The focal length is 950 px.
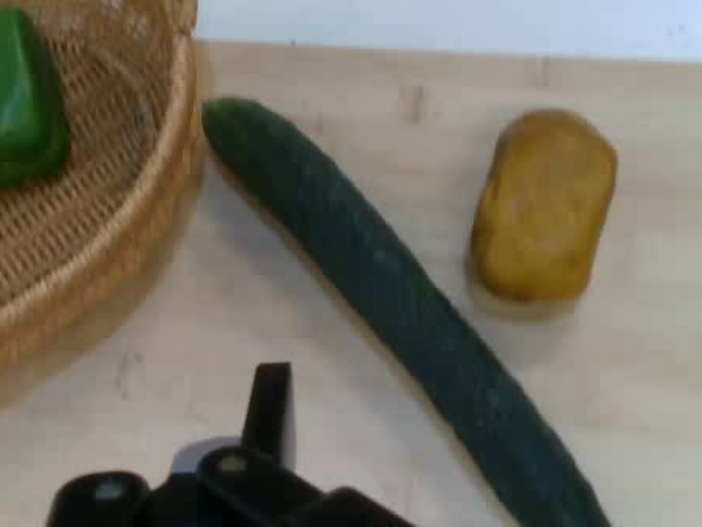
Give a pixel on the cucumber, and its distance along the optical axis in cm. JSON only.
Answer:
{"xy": [402, 304], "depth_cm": 42.2}

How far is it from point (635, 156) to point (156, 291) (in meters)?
0.25

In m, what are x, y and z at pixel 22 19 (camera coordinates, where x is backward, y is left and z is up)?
(-0.484, 0.169, 0.126)

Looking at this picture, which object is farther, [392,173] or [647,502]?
[392,173]

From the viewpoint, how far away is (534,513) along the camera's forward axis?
0.39 metres

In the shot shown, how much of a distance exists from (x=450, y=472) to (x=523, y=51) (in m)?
0.23

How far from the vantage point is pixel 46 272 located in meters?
0.49

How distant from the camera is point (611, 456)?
1.391ft

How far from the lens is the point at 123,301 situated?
490 mm

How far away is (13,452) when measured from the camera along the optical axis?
1.534 feet

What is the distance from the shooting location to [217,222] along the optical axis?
1.637 feet

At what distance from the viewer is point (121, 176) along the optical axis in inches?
19.84

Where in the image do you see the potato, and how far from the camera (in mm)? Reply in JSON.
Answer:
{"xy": [545, 206], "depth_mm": 414}

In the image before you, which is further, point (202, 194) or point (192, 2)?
point (202, 194)

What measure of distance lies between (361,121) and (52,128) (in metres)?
0.16

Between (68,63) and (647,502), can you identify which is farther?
(68,63)

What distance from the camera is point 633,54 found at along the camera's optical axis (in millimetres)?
506

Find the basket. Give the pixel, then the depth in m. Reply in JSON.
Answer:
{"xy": [54, 304], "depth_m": 0.426}

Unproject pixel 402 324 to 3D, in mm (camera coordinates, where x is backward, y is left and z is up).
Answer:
(-421, -23, -27)

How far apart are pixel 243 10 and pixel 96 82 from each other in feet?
0.33
